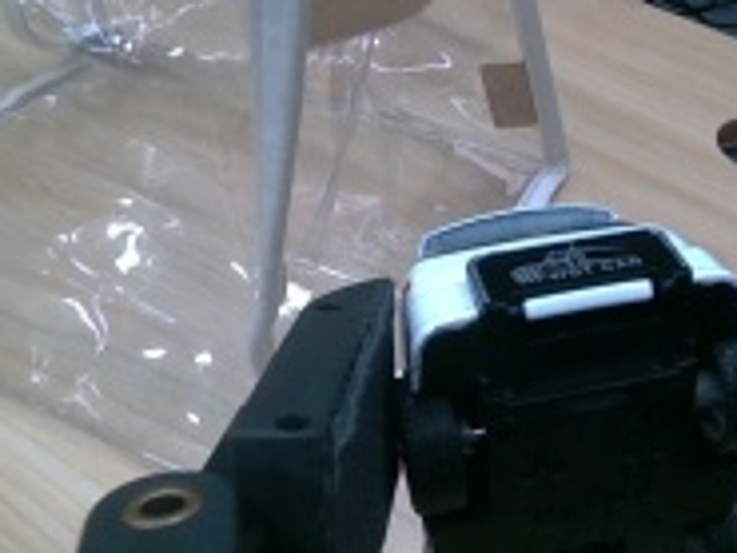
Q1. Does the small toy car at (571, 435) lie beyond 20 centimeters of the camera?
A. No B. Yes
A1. A

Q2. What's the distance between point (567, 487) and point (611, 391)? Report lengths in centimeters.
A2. 1.2 centimeters

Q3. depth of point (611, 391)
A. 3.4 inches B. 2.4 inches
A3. A

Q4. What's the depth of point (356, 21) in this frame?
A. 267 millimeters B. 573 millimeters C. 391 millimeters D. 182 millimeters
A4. D

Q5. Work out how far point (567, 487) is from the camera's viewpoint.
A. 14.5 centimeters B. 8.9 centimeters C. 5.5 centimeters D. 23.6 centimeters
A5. B

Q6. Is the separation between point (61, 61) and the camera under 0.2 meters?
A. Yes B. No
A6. B

